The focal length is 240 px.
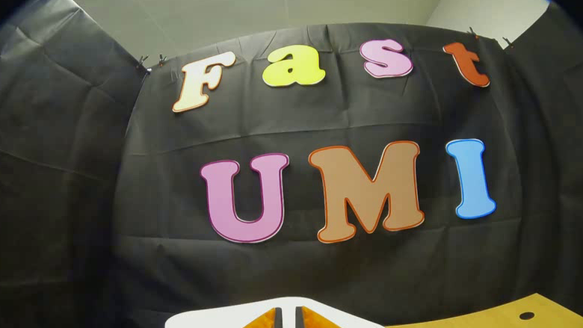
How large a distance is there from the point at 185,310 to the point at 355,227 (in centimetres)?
66.5

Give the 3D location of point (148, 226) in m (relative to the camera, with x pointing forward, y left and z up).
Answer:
(0.700, 0.511, -0.236)

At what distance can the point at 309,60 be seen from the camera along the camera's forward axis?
0.781 m

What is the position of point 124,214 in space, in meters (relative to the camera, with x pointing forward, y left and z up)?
(0.701, 0.624, -0.191)

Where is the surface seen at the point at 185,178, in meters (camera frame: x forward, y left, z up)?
(0.749, 0.361, -0.050)

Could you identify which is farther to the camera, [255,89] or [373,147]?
[255,89]

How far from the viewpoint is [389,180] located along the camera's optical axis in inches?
24.25

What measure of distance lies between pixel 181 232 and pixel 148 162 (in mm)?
335

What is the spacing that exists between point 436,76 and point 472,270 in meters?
0.713

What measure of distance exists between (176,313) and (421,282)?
83.2 centimetres

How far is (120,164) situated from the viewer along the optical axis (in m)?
0.775

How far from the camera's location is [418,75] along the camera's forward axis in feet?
2.196

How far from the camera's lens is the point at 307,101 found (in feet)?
2.419

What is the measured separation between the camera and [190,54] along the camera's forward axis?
96.7cm

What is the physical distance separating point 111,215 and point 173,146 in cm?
39.2

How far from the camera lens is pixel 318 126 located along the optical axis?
0.702 meters

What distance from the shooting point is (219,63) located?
887 mm

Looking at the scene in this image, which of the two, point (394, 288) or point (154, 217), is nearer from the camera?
point (394, 288)

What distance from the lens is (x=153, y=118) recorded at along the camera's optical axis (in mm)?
851

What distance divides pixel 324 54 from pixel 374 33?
24.7 centimetres

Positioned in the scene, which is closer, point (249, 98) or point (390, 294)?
point (390, 294)
